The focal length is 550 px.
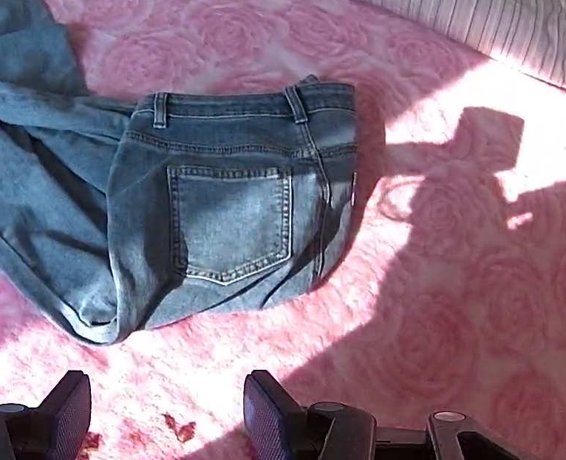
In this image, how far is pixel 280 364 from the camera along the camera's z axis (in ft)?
1.49

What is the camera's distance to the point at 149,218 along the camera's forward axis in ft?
1.51

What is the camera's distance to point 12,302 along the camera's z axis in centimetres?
43.3

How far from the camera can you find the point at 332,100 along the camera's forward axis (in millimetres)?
573

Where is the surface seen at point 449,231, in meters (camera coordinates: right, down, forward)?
(0.179, 0.000, 0.571)

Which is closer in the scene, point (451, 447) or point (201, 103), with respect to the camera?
point (451, 447)

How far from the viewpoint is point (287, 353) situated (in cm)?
46.2

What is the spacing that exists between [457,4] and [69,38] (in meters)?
0.52

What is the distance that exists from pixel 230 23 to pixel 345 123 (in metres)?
0.25

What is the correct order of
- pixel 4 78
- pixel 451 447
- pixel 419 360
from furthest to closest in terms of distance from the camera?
pixel 4 78 > pixel 419 360 > pixel 451 447

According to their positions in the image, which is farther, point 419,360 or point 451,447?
point 419,360

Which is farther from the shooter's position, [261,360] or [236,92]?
[236,92]

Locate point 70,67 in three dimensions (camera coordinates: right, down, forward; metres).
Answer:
(-0.247, -0.198, 0.606)

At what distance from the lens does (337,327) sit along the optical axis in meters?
0.49

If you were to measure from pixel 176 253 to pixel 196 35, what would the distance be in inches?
13.62

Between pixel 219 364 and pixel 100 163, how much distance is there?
0.23m

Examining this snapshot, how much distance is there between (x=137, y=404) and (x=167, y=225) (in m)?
0.15

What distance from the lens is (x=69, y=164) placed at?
20.32 inches

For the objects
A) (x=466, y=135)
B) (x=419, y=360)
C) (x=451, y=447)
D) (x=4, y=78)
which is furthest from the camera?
(x=466, y=135)

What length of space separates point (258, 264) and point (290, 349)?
7.8cm

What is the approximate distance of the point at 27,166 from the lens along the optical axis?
0.49 metres

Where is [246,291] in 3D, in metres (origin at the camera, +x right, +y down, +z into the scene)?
(-0.030, 0.050, 0.457)

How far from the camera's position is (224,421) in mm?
416
